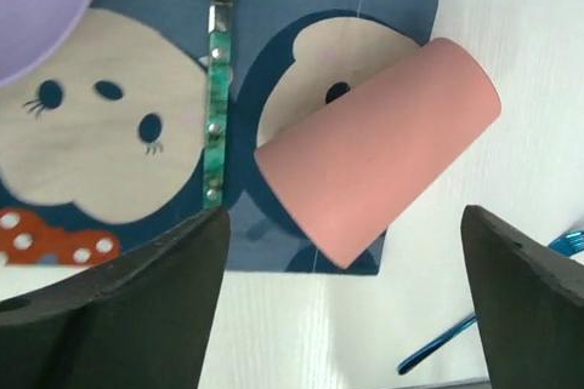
Does the placemat at pixel (84, 149) appear somewhere other than right of the photo's centre?
[A] no
[B] yes
Answer: B
Would tapping the placemat at pixel (84, 149) from the right move it closer to the middle of the image?
[A] yes
[B] no
Answer: B
